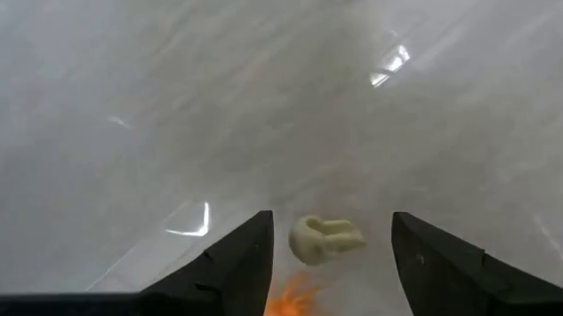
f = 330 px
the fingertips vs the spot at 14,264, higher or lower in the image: higher
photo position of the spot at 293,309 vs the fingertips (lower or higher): lower
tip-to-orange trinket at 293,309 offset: left by 0.6 inches; down by 1.7 inches; forward by 0.3 inches
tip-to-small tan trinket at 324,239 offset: left by 0.1 inches; down by 0.3 inches; forward by 0.1 inches
